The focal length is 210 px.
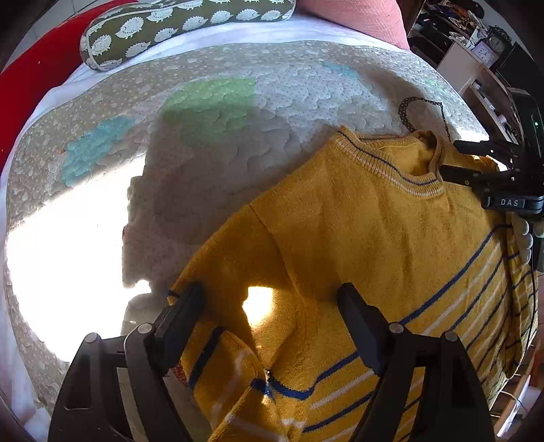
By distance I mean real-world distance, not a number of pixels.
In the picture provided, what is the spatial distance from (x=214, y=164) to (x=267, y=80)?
10.9cm

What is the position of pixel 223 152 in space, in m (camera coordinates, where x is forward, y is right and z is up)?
(0.147, -0.036, 0.058)

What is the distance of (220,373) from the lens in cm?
9.3

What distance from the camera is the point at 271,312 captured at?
11.0 cm

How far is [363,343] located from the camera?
73 mm

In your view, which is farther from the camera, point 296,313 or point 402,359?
point 296,313

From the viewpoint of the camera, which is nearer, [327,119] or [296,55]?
[327,119]

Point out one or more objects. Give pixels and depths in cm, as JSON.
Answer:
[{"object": "quilted bed cover", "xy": [221, 135], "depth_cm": 15.0}, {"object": "small yellow knit sweater", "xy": [357, 238], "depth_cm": 12.5}]

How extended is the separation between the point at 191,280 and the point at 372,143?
0.547 ft

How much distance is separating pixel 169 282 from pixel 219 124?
12.5cm

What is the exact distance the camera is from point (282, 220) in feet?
0.40

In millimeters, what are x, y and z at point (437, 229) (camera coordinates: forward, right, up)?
(139, 145, 0)

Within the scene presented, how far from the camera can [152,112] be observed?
151 mm

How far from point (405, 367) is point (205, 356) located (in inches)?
3.88

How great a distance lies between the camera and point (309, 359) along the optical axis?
0.329ft

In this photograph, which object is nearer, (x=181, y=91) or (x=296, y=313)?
(x=296, y=313)

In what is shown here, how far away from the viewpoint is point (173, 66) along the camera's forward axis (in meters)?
0.17

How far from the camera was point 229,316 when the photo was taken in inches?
4.23
